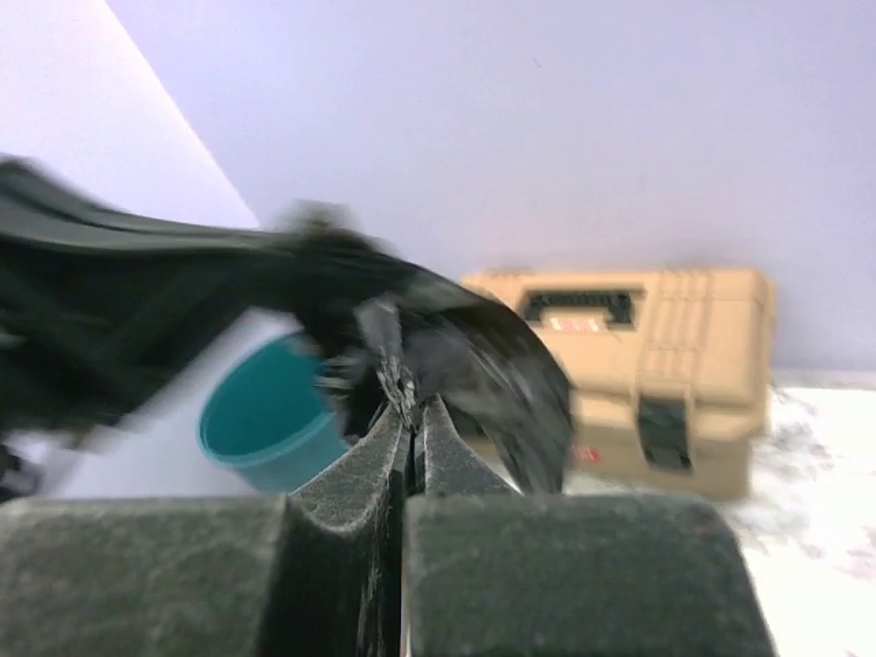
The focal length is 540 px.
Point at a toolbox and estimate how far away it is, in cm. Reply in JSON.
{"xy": [661, 352], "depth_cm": 55.7}
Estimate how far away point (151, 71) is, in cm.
80.0
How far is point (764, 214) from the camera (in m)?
0.632
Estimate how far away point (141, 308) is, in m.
0.191
